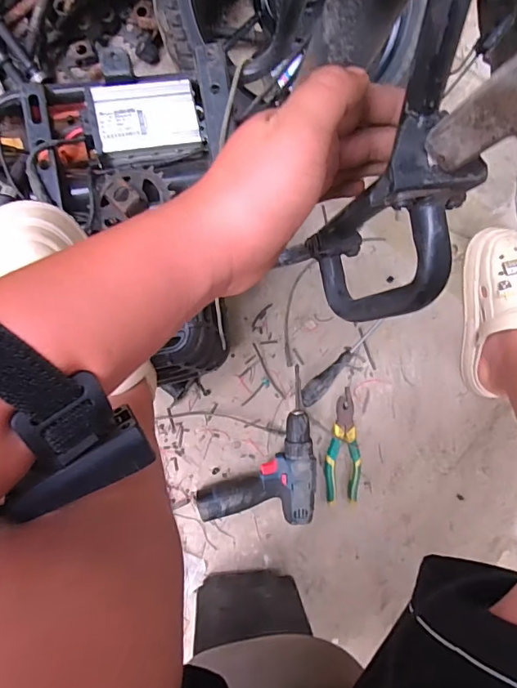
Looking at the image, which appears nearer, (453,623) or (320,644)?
(453,623)

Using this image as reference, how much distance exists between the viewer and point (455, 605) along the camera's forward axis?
0.377 m

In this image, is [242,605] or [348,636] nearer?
[242,605]

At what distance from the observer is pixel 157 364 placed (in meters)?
0.537

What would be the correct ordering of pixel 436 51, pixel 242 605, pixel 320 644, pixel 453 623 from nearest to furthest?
1. pixel 436 51
2. pixel 453 623
3. pixel 320 644
4. pixel 242 605

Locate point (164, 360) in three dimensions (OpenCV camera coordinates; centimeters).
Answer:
(-11.1, 2.0, 54.0)

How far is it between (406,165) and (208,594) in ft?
2.314

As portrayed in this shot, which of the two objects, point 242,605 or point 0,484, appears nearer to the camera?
point 0,484

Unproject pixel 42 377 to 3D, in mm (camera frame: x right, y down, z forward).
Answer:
(-83, 13, 175)

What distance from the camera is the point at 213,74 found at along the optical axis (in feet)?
1.492

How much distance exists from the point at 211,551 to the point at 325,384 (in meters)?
0.347

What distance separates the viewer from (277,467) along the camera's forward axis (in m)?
0.733

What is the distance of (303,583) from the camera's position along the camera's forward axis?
79.1 cm

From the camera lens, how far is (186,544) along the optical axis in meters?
0.771

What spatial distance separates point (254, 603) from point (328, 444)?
0.268 meters

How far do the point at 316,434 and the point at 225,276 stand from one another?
1.960 ft

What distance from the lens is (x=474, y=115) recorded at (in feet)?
0.622

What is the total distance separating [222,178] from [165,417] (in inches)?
23.51

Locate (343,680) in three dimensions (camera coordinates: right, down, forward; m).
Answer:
(0.083, 0.325, 0.441)

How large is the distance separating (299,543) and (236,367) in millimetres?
327

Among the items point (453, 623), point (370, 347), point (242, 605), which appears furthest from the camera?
point (370, 347)

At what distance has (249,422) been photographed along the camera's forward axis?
763 mm

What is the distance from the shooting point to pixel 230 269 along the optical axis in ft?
0.707
